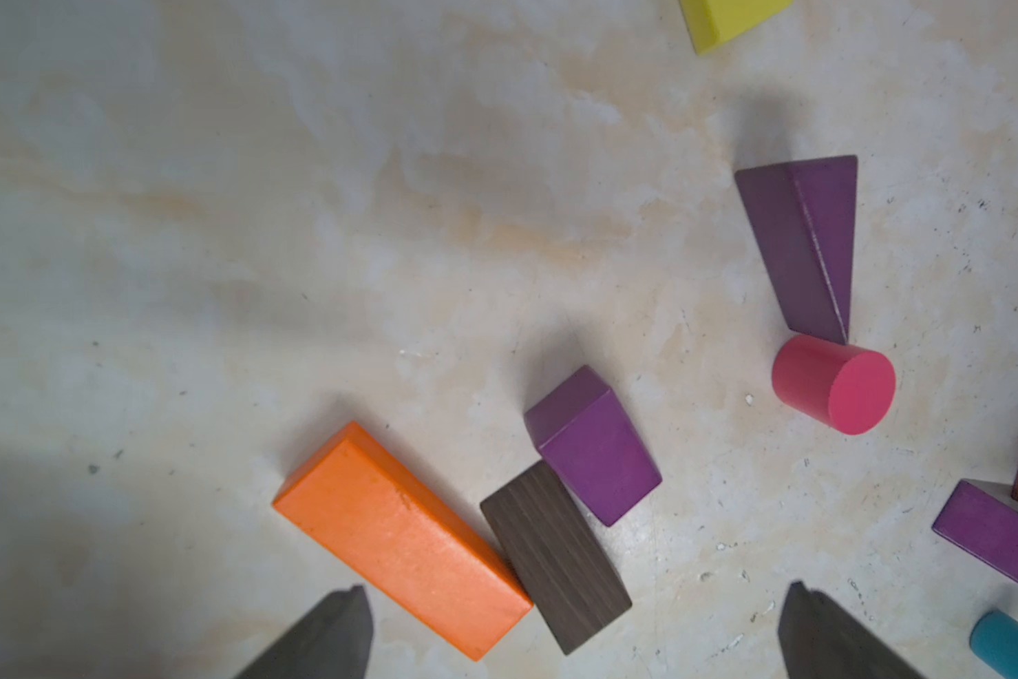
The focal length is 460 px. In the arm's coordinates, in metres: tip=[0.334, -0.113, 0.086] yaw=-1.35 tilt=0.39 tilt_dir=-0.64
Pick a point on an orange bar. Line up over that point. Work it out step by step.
Orange bar: pixel (351, 495)
Spot straight below the gripper: (500, 446)
Offset right in the picture: about -0.049 m
Offset up in the picture: about -0.003 m
Picture right, in the arm's axes = (cos(yaw), sin(yaw)) = (cos(-1.35), sin(-1.35)) = (0.219, -0.976)
Picture up, in the arm's axes = (-sin(yaw), cos(yaw)) = (0.976, 0.219)
Move = offset right * picture right + offset up * picture up = -0.049 * (0.219, -0.976) + (-0.003) * (0.976, 0.219) = (-0.014, 0.047) m
Target = tip + move = (0.334, -0.113) + (-0.014, 0.047) = (0.320, -0.066) m
Length of the move = sqrt((-0.014)^2 + 0.047^2) = 0.049 m
Lined up to begin with (within 0.02 m)? 0.049 >= 0.02, so no
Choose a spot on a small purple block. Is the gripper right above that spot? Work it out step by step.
Small purple block: pixel (580, 429)
Spot straight below the gripper: (500, 446)
Offset right in the picture: about 0.022 m
Offset up in the picture: about 0.014 m
Picture right, in the arm's axes = (cos(yaw), sin(yaw)) = (cos(-1.35), sin(-1.35)) = (0.219, -0.976)
Picture up, in the arm's axes = (-sin(yaw), cos(yaw)) = (0.976, 0.219)
Move = offset right * picture right + offset up * picture up = 0.022 * (0.219, -0.976) + 0.014 * (0.976, 0.219) = (0.018, -0.018) m
Target = tip + move = (0.334, -0.113) + (0.018, -0.018) = (0.352, -0.131) m
Length of the move = sqrt(0.018^2 + (-0.018)^2) = 0.025 m
Lined up (within 0.02 m)? 0.025 >= 0.02, so no
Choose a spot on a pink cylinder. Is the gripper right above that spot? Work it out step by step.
Pink cylinder: pixel (833, 380)
Spot straight below the gripper: (500, 446)
Offset right in the picture: about 0.111 m
Offset up in the picture: about 0.023 m
Picture right, in the arm's axes = (cos(yaw), sin(yaw)) = (cos(-1.35), sin(-1.35)) = (0.219, -0.976)
Picture up, in the arm's axes = (-sin(yaw), cos(yaw)) = (0.976, 0.219)
Move = offset right * picture right + offset up * picture up = 0.111 * (0.219, -0.976) + 0.023 * (0.976, 0.219) = (0.047, -0.103) m
Target = tip + move = (0.334, -0.113) + (0.047, -0.103) = (0.381, -0.216) m
Length of the move = sqrt(0.047^2 + (-0.103)^2) = 0.113 m
Lined up (within 0.02 m)? 0.113 >= 0.02, so no
